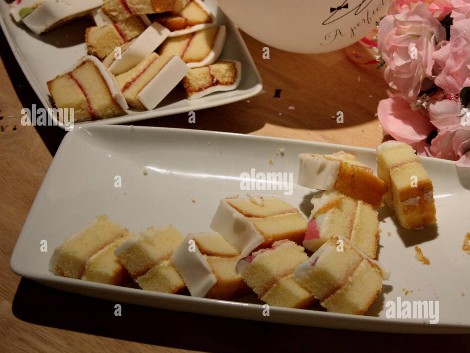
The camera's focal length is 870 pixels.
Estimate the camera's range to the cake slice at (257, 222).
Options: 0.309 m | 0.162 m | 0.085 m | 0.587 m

0.587 m

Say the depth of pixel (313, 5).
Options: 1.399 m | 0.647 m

0.647 m

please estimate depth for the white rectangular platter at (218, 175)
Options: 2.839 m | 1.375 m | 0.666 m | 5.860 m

0.666 m

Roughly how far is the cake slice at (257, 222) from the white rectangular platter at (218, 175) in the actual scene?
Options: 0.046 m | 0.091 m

0.091 m

